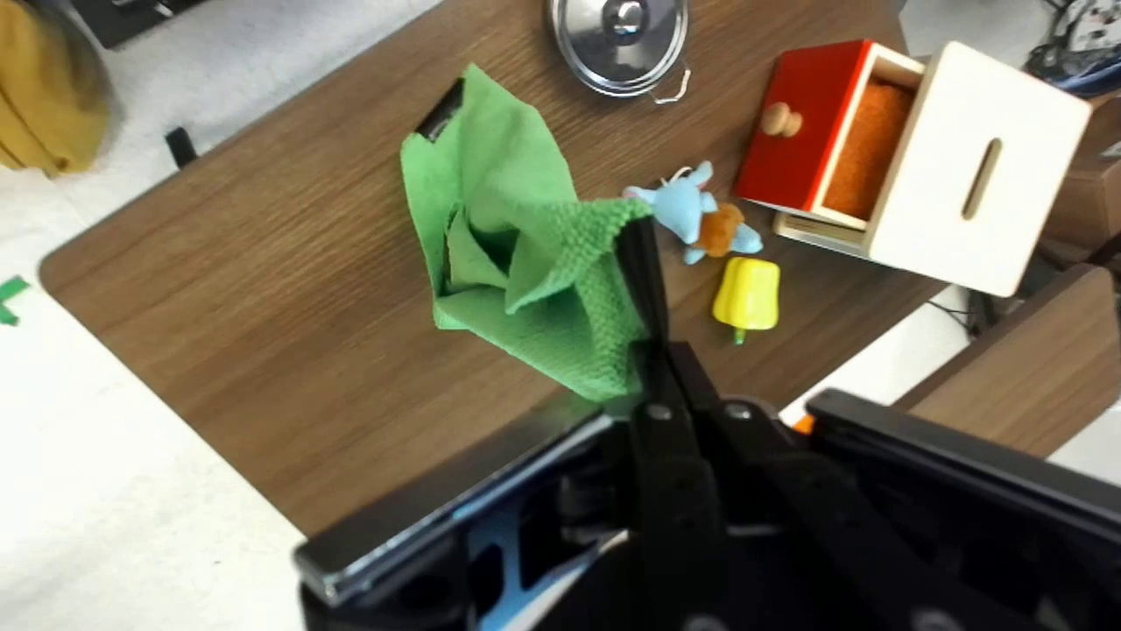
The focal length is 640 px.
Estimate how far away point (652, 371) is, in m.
0.153
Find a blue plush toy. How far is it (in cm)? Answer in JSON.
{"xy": [679, 200], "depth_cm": 46.8}
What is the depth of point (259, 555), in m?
1.260
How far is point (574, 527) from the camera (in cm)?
11.7
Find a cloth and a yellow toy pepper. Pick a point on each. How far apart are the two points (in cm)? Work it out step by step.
Cloth: at (52, 86), depth ≈ 78.6 cm
Yellow toy pepper: at (745, 308), depth ≈ 50.8 cm
Gap across the image ≈ 81.5 cm
Depth gap = 78.6 - 50.8 = 27.8 cm
Straight-line distance = √(gap across the image² + depth gap²) = √(81.5² + 27.8²) = 86.1 cm
